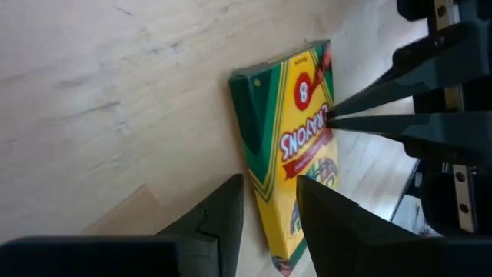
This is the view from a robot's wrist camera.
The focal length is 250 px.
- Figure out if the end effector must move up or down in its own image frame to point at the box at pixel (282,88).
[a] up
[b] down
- [a]
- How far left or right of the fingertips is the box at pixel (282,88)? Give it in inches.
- Right 0.2 inches.
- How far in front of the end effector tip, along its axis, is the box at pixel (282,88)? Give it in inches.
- 0.7 inches.
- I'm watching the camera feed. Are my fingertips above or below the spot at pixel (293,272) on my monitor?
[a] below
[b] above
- [b]
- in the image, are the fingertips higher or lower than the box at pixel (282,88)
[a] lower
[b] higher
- [a]
